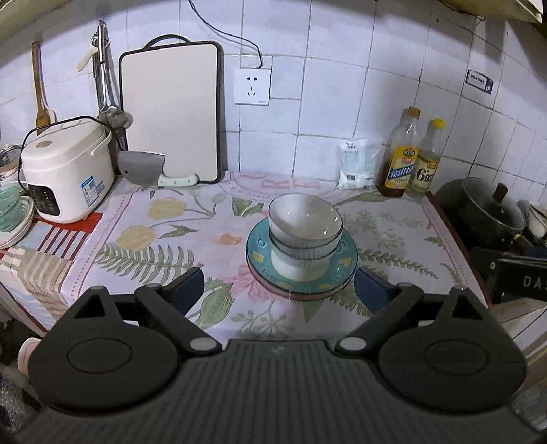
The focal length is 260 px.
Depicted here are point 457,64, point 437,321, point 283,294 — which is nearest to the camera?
point 437,321

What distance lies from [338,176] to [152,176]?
0.526 meters

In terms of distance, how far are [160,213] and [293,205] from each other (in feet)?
1.070

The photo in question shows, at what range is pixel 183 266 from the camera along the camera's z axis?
459 millimetres

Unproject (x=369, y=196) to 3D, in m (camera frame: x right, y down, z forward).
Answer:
(0.260, -0.043, 0.680)

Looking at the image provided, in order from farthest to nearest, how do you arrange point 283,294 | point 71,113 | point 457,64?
point 71,113 > point 457,64 > point 283,294

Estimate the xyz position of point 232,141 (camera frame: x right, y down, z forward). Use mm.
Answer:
(-115, -188, 663)

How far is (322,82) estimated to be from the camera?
0.555 meters

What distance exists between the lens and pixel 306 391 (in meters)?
0.044

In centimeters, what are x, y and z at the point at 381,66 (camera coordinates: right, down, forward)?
(25.8, -35.5, 51.6)

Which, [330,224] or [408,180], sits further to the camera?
[408,180]

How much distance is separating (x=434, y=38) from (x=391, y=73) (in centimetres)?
17.0

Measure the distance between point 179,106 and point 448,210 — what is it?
81.6cm

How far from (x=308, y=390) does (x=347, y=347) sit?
1.8 centimetres

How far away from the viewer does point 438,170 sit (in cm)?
69.4

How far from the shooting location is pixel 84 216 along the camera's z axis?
1.682 feet

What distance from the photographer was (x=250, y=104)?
1.942ft

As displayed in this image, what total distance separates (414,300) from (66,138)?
0.683 m

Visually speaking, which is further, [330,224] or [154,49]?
[154,49]

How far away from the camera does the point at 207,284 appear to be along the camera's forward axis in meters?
0.434

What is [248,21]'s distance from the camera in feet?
1.510

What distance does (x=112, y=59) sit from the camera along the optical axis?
484mm

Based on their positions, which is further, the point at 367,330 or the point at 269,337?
the point at 269,337
